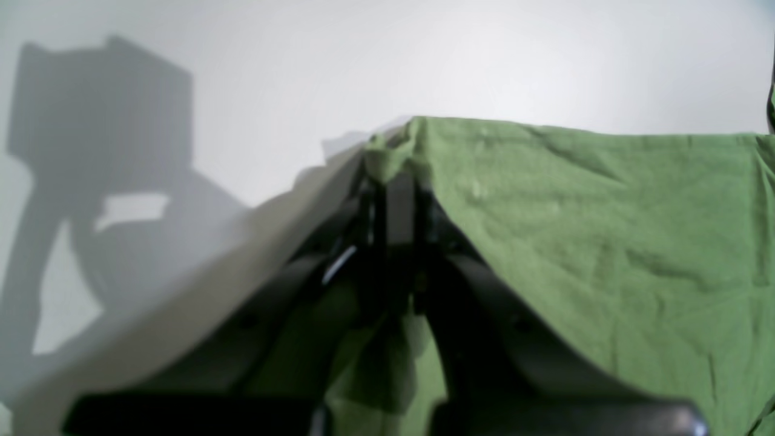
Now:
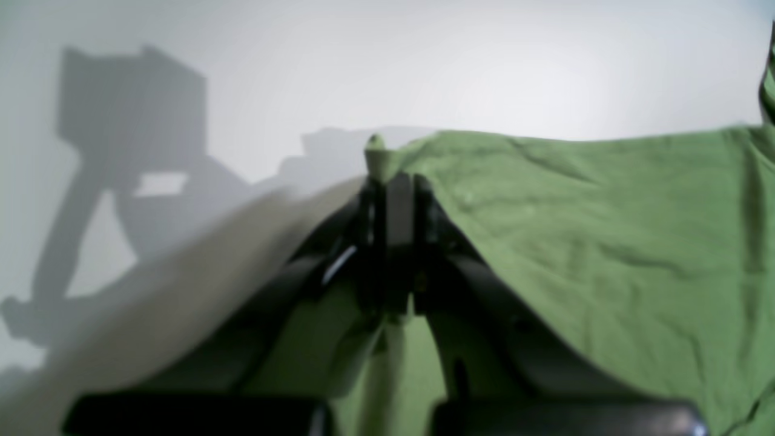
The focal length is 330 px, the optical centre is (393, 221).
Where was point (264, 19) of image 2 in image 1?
out of view
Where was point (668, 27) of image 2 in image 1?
out of view
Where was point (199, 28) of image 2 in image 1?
out of view
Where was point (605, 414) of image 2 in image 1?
on the gripper
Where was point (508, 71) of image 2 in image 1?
out of view
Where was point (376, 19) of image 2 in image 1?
out of view
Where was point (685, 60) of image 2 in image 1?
out of view
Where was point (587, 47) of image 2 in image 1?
out of view
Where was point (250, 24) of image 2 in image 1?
out of view
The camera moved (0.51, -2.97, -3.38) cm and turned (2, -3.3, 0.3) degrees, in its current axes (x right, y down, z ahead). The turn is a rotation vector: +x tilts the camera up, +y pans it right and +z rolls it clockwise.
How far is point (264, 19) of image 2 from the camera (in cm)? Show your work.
Same point in image 1: out of view, so can't triangulate
Estimated depth: about 14.7 cm
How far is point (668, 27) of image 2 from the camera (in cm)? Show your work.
Same point in image 1: out of view, so can't triangulate
Estimated depth: about 23.7 cm
